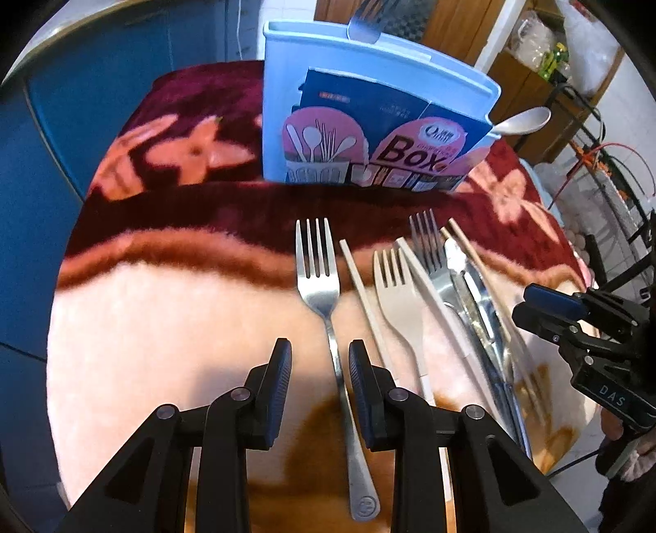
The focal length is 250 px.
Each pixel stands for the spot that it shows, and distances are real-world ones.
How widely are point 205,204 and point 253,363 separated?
110 mm

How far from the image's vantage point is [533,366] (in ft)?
0.469

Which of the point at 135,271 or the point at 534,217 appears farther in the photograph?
the point at 534,217

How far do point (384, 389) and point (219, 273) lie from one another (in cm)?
10.8

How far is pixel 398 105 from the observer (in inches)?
4.19

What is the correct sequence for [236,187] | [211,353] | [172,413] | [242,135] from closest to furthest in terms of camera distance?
[172,413], [211,353], [236,187], [242,135]

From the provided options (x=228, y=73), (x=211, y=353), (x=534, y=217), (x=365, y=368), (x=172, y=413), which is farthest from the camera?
(x=228, y=73)

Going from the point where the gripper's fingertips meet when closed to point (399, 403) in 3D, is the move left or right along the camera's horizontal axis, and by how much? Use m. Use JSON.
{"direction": "right", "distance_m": 0.025}

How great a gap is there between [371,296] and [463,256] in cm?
8.0

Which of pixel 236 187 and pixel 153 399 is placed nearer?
pixel 153 399

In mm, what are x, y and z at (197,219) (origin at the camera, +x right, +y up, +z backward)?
(-82, 40, -149)

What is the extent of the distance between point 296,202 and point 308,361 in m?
0.103

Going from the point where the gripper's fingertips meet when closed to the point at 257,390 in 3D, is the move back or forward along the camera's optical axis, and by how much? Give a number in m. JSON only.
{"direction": "back", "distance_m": 0.049}

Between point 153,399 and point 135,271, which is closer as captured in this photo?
point 153,399

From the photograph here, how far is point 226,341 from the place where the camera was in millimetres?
125

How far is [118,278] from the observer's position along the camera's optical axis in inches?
4.95

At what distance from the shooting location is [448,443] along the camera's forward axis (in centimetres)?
6.1

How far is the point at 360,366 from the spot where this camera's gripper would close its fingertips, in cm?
3.8

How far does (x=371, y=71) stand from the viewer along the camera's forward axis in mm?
97

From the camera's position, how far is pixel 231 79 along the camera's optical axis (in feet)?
0.813

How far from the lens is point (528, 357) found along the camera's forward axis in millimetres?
146

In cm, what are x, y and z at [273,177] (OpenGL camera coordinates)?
(-3.7, 7.7, -17.7)

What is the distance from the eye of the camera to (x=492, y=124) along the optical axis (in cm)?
11.3

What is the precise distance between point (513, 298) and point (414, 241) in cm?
10.7

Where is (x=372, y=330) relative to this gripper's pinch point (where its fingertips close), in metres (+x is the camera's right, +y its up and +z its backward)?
(0.028, 0.007, -0.008)

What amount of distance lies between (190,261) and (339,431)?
0.419 feet

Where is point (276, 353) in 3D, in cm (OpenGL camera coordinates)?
(-2.0, -3.2, -10.6)
